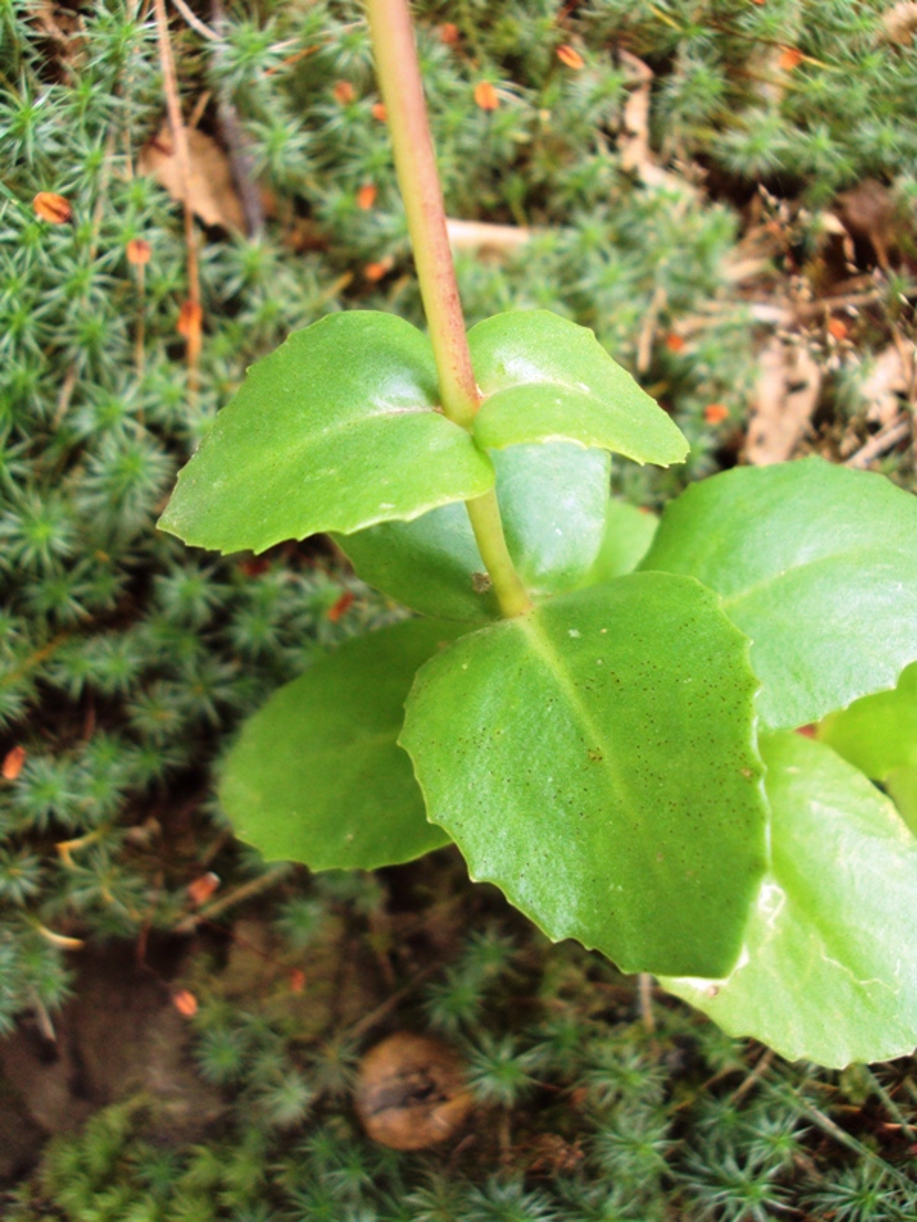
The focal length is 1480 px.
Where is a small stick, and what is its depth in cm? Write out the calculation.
Pixel: (231, 898)
Edge pixels: (173, 932), (286, 868)
Size in the image = sqrt((286 - 173)^2 + (932 - 868)^2) = 130 px
Physical size ≈ 2.0 cm
Depth = focal length * physical size / size in the image = 1480 * 2.0 / 130 = 22.8 cm
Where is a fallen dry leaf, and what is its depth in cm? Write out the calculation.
Pixel: (781, 402)
Edge pixels: (766, 465), (797, 345)
Size in the image = sqrt((797 - 766)^2 + (465 - 345)^2) = 124 px
Physical size ≈ 2.1 cm
Depth = focal length * physical size / size in the image = 1480 * 2.1 / 124 = 25.1 cm
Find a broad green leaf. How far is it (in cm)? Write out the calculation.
Pixel: (602, 769)
Edge pixels: (520, 616), (716, 973)
Size in the image = sqrt((716 - 520)^2 + (973 - 616)^2) = 407 px
Physical size ≈ 4.6 cm
Depth = focal length * physical size / size in the image = 1480 * 4.6 / 407 = 16.7 cm
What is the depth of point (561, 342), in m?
0.174
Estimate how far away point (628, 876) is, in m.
0.165
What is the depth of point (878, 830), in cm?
19.5
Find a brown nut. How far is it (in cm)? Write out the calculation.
Pixel: (411, 1092)
Edge pixels: (402, 1031), (419, 1149)
Size in the image = sqrt((419 - 402)^2 + (1149 - 1031)^2) = 119 px
Physical size ≈ 1.7 cm
Depth = focal length * physical size / size in the image = 1480 * 1.7 / 119 = 21.1 cm
